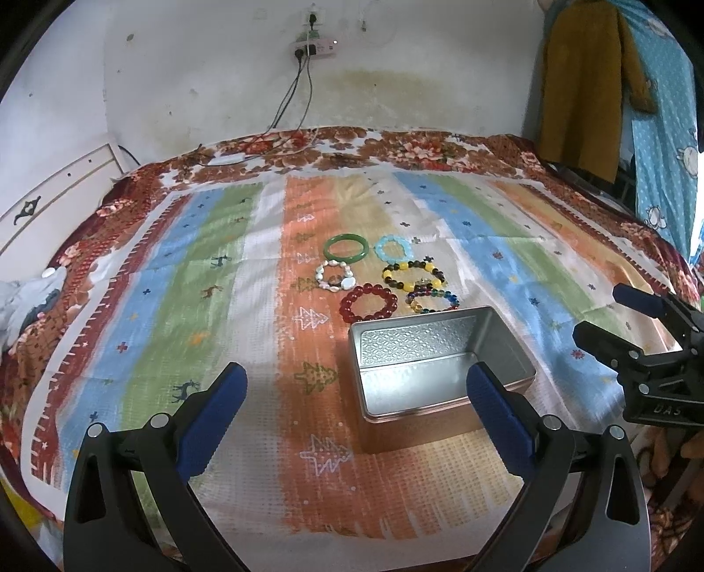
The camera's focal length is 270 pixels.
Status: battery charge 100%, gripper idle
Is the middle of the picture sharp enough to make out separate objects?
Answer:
Yes, the middle is clear enough to tell the separate objects apart.
How much distance separates the camera from the tin at 440,365? (Unit: cm)
Answer:
Looks like 26.8 cm.
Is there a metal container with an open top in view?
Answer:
Yes, there is.
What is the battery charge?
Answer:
100%
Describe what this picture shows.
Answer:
A wide-angle view with dark gripper jaws at the bottom shows an open metal tin and several colorful bracelets on a striped, patterned sheet, with clothes hanging at the right and a pale wall behind.
Distance from camera to the spot at pixel 510,276: does it exceed 20 cm? Yes or no?
Answer:
Yes
